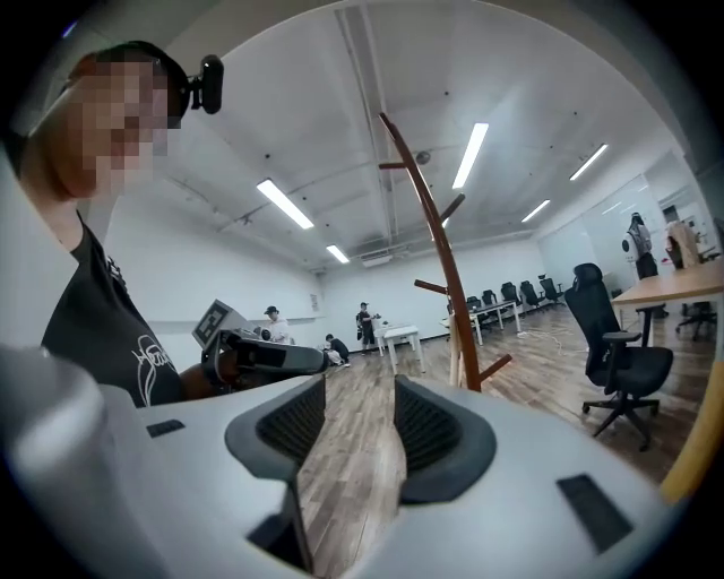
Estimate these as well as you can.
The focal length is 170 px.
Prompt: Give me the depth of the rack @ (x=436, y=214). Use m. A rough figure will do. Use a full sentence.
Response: The rack @ (x=436, y=214) lies at roughly 0.4 metres from the camera.

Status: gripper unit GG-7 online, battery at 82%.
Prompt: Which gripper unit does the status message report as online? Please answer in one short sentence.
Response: The gripper unit reported as online is GG-7.

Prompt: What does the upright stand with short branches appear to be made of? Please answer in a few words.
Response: Brown wood

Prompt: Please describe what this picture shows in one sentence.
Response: A wide-angle view from a gripper shows a bright, white-walled room with a brown branched stand, office chairs, tables and several people, one of whom is close by on the left wearing a black top and a head-mounted device.

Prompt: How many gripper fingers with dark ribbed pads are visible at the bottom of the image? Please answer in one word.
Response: Two

